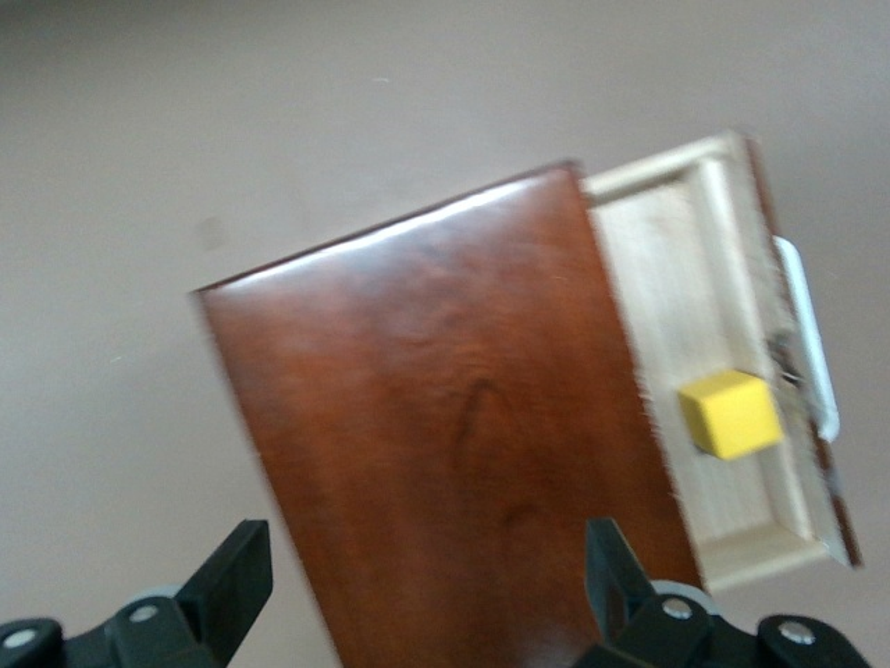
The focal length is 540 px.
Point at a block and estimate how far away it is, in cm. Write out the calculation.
Pixel: (727, 407)
Edges: (717, 373), (743, 454)
Size in the image = sqrt((743 - 717)**2 + (454 - 373)**2) = 85 px
Real size ~ 6.4 cm
Distance = focal length * real size / size in the image = 540 * 6.4 / 85 = 40.7 cm
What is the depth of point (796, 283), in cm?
36.8
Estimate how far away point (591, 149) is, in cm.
53.9
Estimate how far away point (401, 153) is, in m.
0.541
